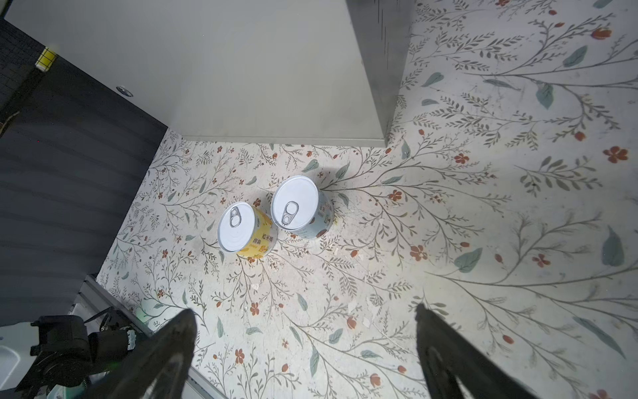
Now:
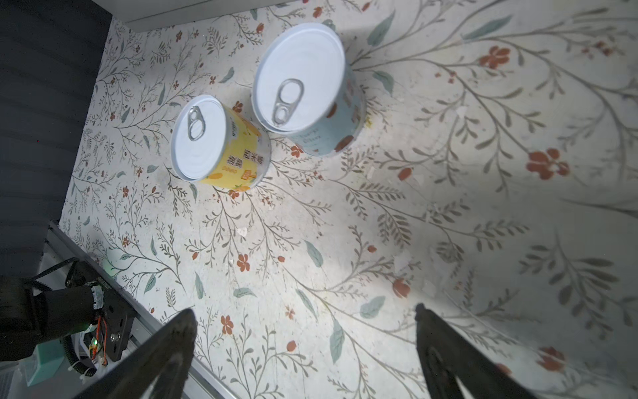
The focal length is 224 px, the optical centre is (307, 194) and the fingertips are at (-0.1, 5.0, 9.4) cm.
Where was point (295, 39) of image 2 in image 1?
[295, 181]
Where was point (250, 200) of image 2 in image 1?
[262, 264]
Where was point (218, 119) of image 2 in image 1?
[249, 216]
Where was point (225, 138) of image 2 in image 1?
[253, 228]
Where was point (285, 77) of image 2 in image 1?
[289, 200]
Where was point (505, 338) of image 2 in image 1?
[403, 350]
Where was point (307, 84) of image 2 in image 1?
[300, 205]
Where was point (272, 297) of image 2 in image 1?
[273, 333]
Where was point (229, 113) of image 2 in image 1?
[256, 213]
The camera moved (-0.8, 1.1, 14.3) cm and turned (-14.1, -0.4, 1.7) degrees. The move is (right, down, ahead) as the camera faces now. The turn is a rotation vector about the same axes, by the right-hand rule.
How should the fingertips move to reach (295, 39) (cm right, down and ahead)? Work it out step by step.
Same point in image 1: (295, 181)
Lens distortion: small, but non-square pixels can throw off triangulation
Depth by eye ≈ 16.3 cm
Right of the camera ≈ -0.9 cm
Down from the camera ≈ -10.6 cm
From the fingertips = (right, down, depth) − fingertips = (-0.9, -10.6, 16.3) − (-0.1, 5.0, 9.4) = (-0.8, -15.6, 6.9) cm
If I closed now, would that point be between the fingertips? no
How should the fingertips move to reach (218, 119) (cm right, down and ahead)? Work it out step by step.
Same point in image 1: (249, 216)
Lens distortion: small, but non-square pixels can throw off triangulation
Depth by eye ≈ 19.3 cm
Right of the camera ≈ -7.7 cm
Down from the camera ≈ -6.0 cm
From the fingertips = (right, down, depth) − fingertips = (-7.7, -6.0, 19.3) − (-0.1, 5.0, 9.4) = (-7.6, -11.0, 9.9) cm
If I closed now, would that point be between the fingertips? no
